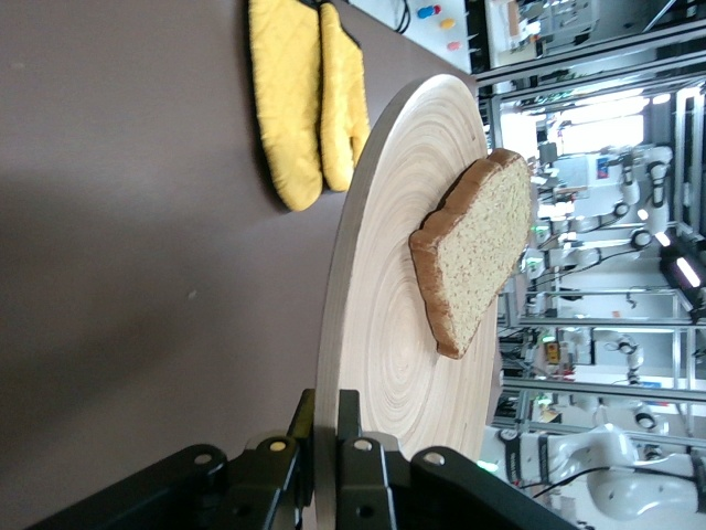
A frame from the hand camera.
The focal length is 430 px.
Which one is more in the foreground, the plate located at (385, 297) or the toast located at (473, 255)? plate
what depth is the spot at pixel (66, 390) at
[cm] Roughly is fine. 26
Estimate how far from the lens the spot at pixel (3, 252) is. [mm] 233
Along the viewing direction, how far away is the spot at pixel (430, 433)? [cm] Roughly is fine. 29
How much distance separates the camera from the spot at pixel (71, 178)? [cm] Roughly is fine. 27
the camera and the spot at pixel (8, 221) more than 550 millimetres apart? no
